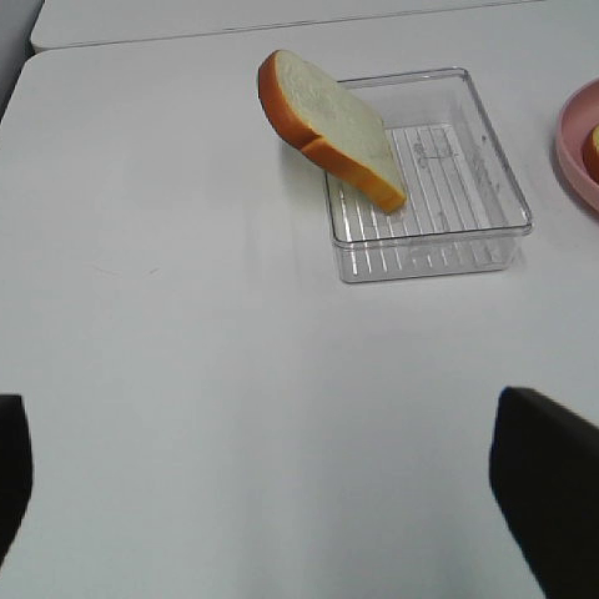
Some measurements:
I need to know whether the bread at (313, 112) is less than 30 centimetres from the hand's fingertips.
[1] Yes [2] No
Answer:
2
